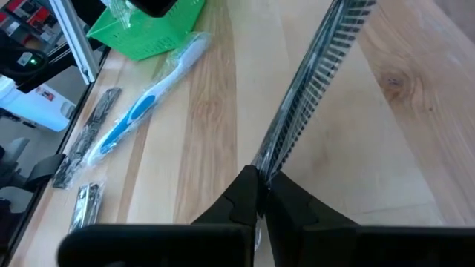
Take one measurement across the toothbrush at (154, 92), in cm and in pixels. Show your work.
Actual size ~ 17.1 cm
Edge pixels: (89, 165), (208, 34)
Apparent size = sqrt((208 - 89)**2 + (165 - 34)**2) = 177 px
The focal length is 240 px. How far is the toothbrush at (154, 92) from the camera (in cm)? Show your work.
Distance from the camera = focal length * actual size / apparent size = 240 * 17.1 / 177 = 23.2 cm
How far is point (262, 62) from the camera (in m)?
0.187
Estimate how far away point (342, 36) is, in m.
0.078
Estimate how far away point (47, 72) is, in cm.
48.6
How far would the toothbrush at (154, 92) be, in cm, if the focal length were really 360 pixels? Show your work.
Distance from the camera = focal length * actual size / apparent size = 360 * 17.1 / 177 = 34.8 cm
